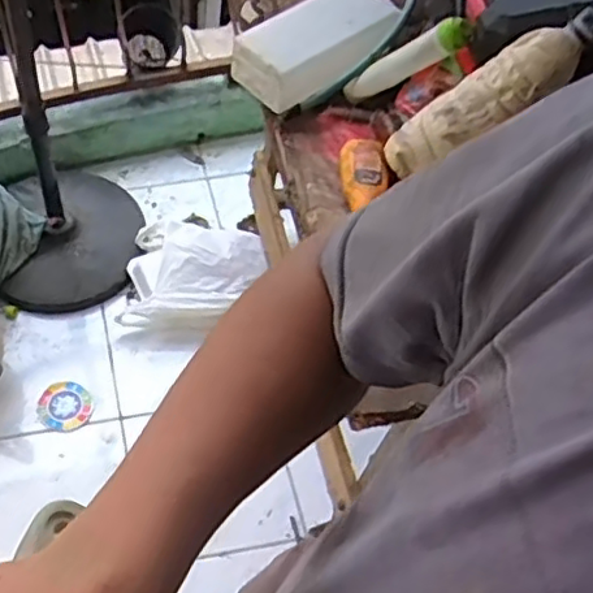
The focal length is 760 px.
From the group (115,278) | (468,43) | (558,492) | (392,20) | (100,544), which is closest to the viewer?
(558,492)

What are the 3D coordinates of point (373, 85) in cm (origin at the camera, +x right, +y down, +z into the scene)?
(8.1, -24.3, 92.5)

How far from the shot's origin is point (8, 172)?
1.633 m

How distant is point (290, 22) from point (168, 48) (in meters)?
0.902

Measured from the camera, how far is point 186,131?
5.939 ft

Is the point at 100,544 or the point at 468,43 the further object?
the point at 468,43

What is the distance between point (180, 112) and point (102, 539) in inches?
63.79

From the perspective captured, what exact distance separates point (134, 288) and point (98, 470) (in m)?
0.404

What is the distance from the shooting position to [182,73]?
1.768 m

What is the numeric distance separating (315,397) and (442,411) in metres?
0.093

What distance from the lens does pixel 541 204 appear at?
0.827 ft

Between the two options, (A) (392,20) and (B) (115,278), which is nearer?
(A) (392,20)

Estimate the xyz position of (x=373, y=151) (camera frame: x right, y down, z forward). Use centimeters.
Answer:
(7.6, -15.4, 85.3)

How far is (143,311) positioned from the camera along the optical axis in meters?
1.516

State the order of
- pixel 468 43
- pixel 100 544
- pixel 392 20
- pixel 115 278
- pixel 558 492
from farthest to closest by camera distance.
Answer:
1. pixel 115 278
2. pixel 392 20
3. pixel 468 43
4. pixel 100 544
5. pixel 558 492

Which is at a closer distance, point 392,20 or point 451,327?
point 451,327

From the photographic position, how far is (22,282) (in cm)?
150.3

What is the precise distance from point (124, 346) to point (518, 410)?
135.3 centimetres

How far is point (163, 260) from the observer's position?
1538mm

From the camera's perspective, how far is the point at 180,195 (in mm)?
1786

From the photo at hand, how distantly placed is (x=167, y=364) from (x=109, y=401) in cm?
13.8

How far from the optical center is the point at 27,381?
1.440 metres

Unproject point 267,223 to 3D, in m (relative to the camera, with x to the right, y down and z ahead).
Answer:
(-0.070, -0.149, 1.574)
